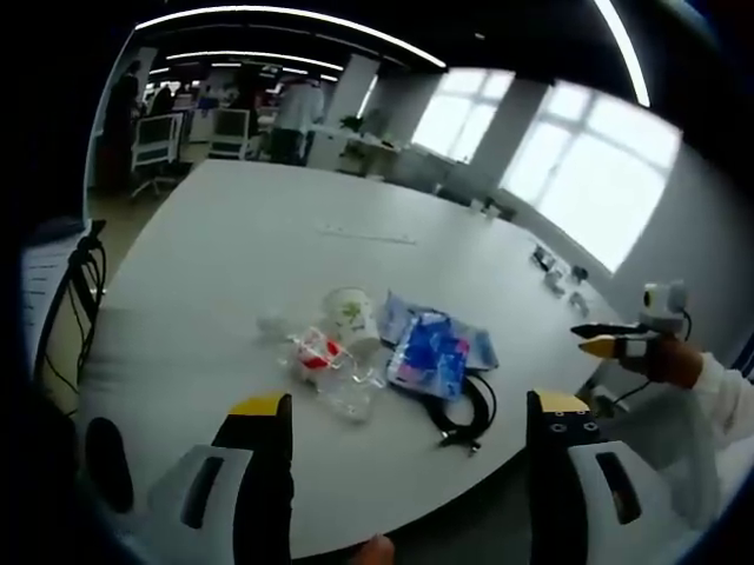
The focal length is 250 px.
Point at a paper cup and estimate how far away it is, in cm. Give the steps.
Position in the image: (349, 308)
Edges: (333, 330), (373, 315)
Span in the image = √((373 - 333)² + (330 - 315)²) = 43 px
Actual span ≈ 5.6 cm
Distance = focal length · actual span / span in the image = 250 · 5.6 / 43 = 32.6 cm
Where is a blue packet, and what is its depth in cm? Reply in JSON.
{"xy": [428, 364], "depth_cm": 32.6}
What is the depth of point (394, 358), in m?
0.343
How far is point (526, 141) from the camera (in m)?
2.406
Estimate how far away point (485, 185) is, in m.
2.675
